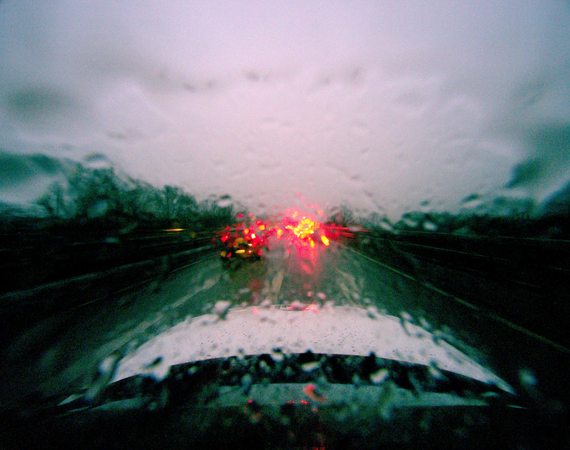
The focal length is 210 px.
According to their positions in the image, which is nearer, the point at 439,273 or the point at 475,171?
the point at 475,171

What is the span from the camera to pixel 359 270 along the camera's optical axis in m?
7.04

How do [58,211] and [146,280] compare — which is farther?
[58,211]

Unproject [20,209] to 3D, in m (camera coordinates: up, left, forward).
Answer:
(2.14, 40.65, 32.31)

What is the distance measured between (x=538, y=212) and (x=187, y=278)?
16.9m

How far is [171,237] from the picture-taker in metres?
9.14

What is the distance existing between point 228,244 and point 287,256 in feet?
11.6

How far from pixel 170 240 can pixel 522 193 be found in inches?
717

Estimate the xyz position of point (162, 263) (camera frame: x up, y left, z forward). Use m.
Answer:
(-1.57, 5.08, 8.54)

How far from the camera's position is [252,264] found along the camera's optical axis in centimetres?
771

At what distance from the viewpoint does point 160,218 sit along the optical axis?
32.1m

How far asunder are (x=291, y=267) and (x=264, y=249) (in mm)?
3402

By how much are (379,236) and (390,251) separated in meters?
1.53

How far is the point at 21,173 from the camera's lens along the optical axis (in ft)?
107

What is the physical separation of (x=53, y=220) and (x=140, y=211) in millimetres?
21183

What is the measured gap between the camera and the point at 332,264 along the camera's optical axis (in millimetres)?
8211

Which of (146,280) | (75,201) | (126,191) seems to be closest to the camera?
(146,280)

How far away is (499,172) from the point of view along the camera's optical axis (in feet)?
14.7

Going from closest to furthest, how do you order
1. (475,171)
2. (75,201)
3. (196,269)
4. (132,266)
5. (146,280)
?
1. (475,171)
2. (146,280)
3. (196,269)
4. (132,266)
5. (75,201)

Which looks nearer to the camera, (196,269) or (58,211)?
(196,269)

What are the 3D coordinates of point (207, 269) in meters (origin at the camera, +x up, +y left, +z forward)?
(-1.61, 2.89, 7.57)

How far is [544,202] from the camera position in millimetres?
10458

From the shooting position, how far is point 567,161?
34.6 ft
